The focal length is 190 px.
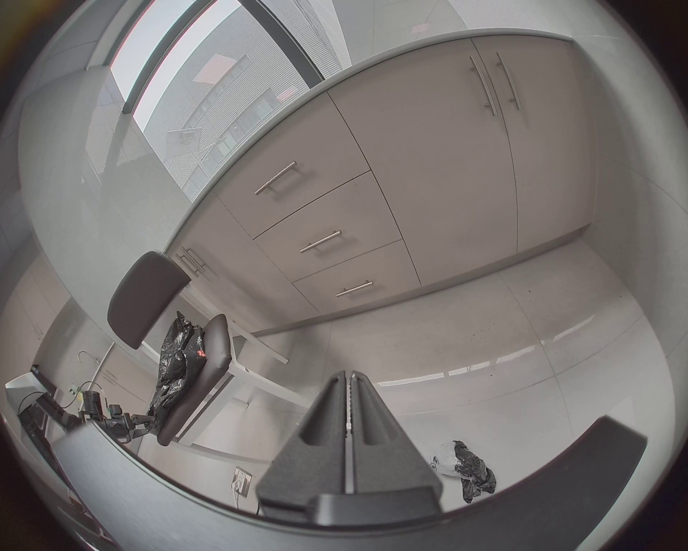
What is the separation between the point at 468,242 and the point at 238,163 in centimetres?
73.0

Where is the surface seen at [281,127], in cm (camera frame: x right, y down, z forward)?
(-15.4, -36.2, 36.9)

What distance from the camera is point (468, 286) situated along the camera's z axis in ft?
2.192

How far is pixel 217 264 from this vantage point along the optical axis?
70.5cm

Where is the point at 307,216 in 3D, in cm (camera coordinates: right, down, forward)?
(-10.6, -17.4, 52.8)

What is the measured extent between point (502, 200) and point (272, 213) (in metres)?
0.682

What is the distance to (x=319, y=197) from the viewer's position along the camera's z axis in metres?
0.488

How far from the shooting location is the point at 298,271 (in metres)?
0.677

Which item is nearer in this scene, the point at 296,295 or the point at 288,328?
the point at 296,295

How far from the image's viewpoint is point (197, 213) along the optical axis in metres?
0.547

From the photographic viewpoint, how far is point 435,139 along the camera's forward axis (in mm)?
350

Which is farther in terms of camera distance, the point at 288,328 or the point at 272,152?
the point at 288,328

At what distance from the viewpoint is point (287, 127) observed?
37.0cm

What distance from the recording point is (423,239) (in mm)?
533

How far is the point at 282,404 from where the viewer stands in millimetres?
703

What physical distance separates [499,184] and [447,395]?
0.618 metres

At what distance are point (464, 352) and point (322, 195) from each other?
64.9 centimetres

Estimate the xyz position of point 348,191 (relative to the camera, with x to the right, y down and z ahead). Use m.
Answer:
(0.012, -0.221, 0.467)

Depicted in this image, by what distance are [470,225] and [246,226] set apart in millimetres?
711

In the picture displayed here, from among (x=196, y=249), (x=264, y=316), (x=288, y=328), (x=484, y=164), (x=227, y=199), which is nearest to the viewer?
(x=484, y=164)

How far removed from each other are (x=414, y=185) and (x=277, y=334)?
108.8cm

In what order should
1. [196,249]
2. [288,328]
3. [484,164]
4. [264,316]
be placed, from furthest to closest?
[288,328] → [264,316] → [196,249] → [484,164]

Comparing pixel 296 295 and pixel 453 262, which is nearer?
pixel 453 262
